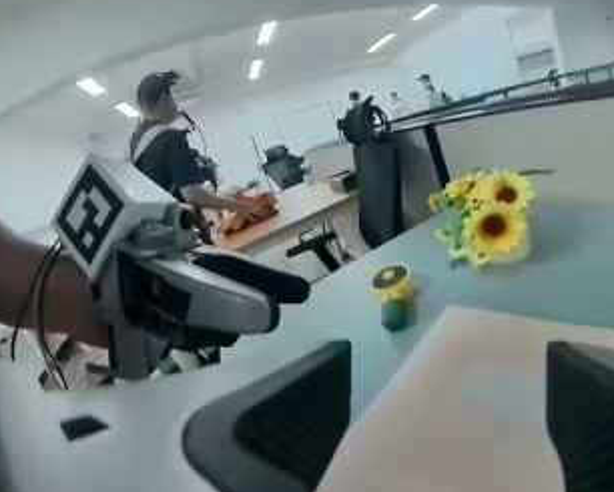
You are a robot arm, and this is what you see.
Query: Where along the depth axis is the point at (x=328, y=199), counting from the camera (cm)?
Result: 159.4 centimetres
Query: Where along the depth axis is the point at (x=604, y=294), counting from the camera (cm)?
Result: 27.8 centimetres
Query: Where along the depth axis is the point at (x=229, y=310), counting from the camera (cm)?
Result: 20.3 centimetres
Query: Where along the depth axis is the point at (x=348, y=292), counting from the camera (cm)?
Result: 64.1 centimetres
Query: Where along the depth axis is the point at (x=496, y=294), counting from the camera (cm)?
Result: 40.7 centimetres
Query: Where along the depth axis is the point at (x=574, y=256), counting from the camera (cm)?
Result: 36.8 centimetres
